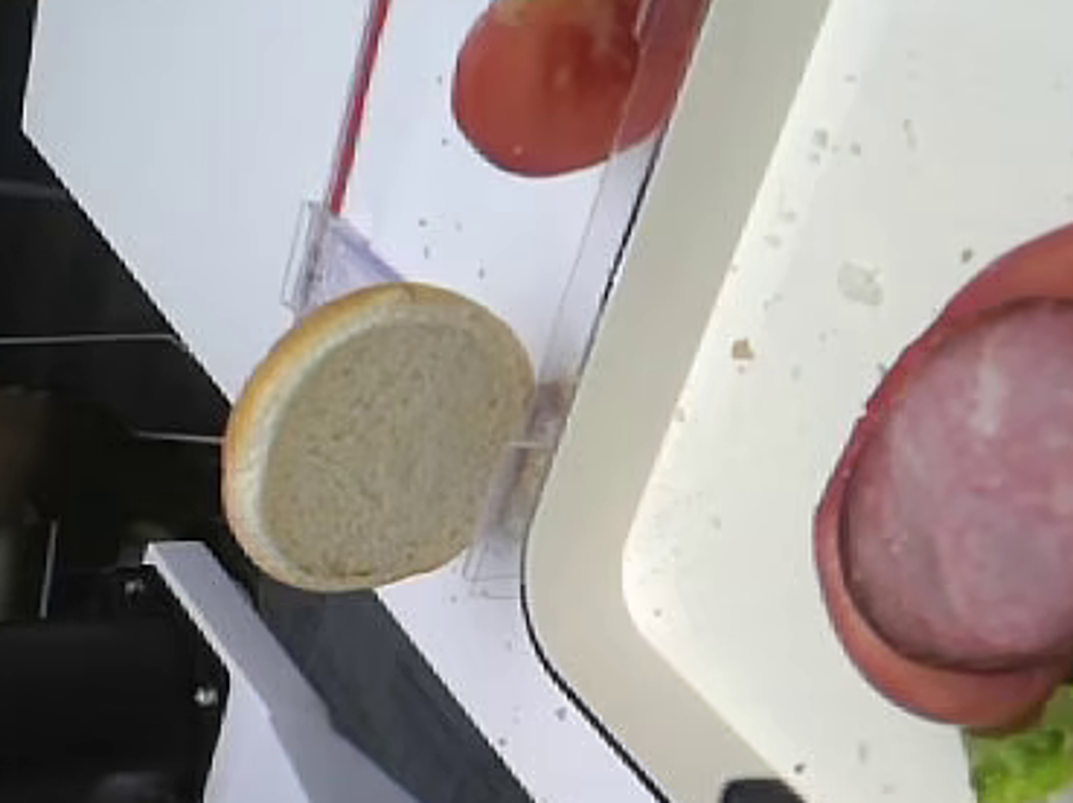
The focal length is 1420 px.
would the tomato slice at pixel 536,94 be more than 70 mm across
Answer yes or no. no
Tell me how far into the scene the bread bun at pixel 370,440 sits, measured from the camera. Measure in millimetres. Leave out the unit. 351
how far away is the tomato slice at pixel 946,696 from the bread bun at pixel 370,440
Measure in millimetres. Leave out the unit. 162
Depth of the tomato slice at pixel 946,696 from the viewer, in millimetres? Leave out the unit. 232
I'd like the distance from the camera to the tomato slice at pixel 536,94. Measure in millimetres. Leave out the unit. 314
